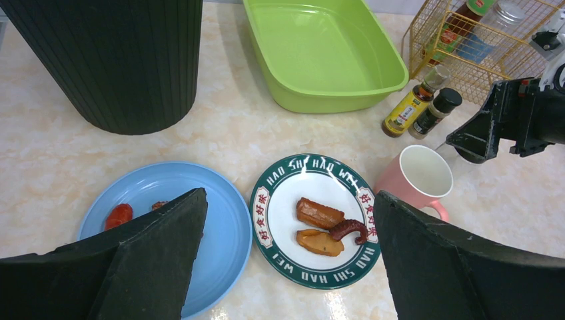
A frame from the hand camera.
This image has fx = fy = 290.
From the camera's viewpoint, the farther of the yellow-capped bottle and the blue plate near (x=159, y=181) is the yellow-capped bottle.
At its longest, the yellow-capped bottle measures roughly 151 millimeters.
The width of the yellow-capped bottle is 39 millimeters.
